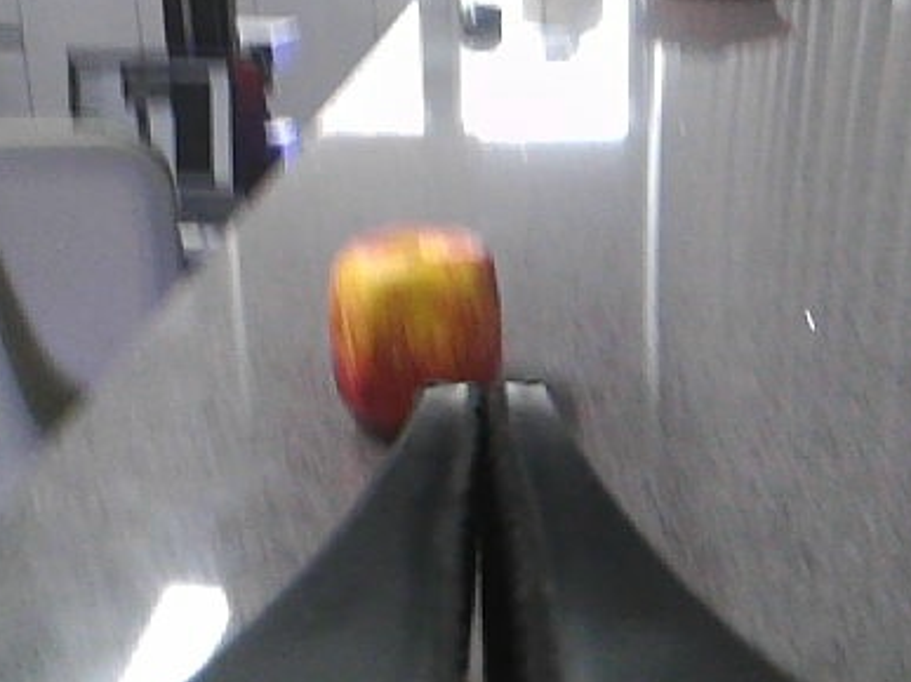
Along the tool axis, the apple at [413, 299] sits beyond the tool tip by 11 in.
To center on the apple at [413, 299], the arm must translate left.
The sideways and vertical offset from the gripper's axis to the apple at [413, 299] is 1 in to the left and 5 in down.
